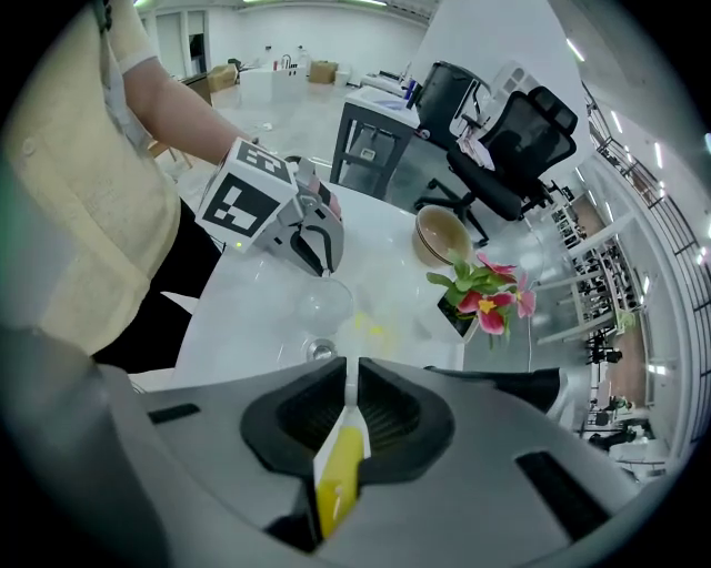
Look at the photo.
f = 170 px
Range to the point at (246, 162)? Measure in mm.
Answer:
100
Can you see whether the point at (409, 205) or the point at (387, 407) is farther from the camera?
Answer:
point at (409, 205)
How far off is the point at (371, 230) from whoever took this picture? Measure in mm.
Answer:
295
Let me know the depth of the point at (354, 327). Measure in mm.
Answer:
229
What's the range from the camera to the point at (378, 209)? Measure in mm.
Answer:
317
What's the z-distance of the point at (407, 272) from the camera? Measure in mm.
Answer:
280
